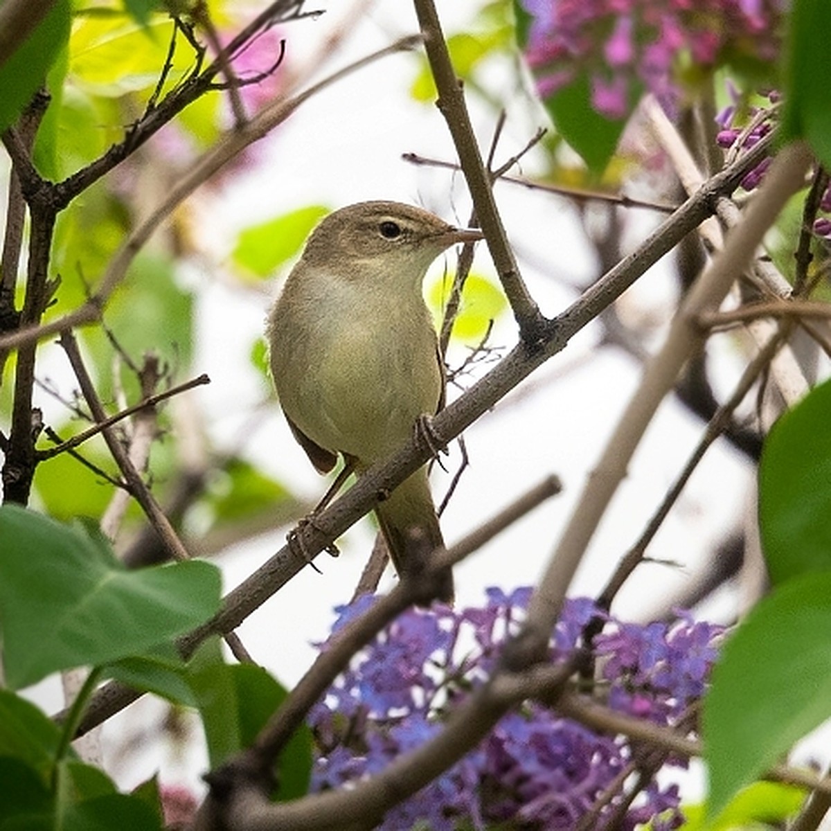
From the camera's point of view, how much farther is the surface at (335,286) than the thin twig located at (445,429)?
8 inches.
Tell me the distance from the viewpoint to the surface at (570,114).
18 inches.
Could you work out the distance between the thin twig located at (445,429) and the surface at (417,239)?
8 inches.
Depth comparison between the surface at (417,239) and the surface at (721,51): which is farther?
The surface at (417,239).
If I drew a straight line from the surface at (570,114) to the surface at (335,286), how long would it be?
12 inches.
